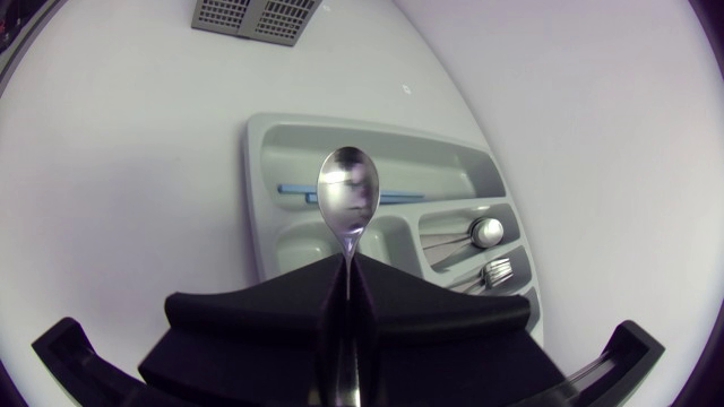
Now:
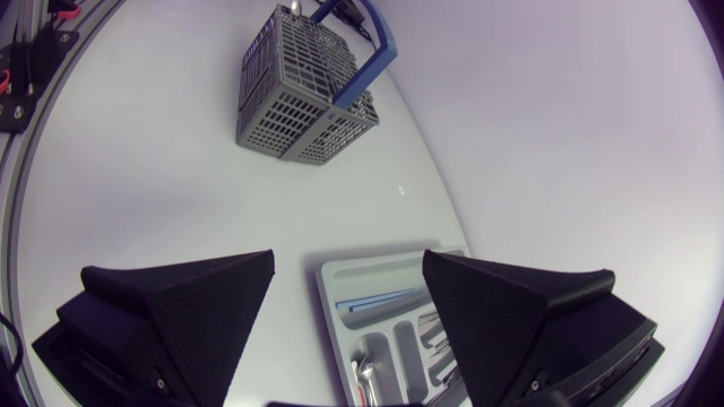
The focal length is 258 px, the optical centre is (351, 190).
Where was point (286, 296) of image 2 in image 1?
[206, 164]
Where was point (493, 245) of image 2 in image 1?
[530, 169]
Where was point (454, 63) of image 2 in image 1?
out of view
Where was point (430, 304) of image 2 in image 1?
[442, 204]
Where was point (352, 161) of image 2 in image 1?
[335, 50]
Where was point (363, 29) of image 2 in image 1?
out of view
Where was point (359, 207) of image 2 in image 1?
[339, 89]
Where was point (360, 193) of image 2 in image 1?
[342, 77]
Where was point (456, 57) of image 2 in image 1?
out of view
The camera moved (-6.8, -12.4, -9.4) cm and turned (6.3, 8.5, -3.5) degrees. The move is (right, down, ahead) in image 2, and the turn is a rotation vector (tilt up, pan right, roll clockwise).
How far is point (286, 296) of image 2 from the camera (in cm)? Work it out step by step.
Same point in image 1: (206, 164)
Lens distortion: too large to triangulate
Depth by eye ~ 25.5 cm
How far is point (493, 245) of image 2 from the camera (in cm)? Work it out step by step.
Same point in image 1: (530, 169)
Lens distortion: too large to triangulate
Depth by eye ~ 62.9 cm
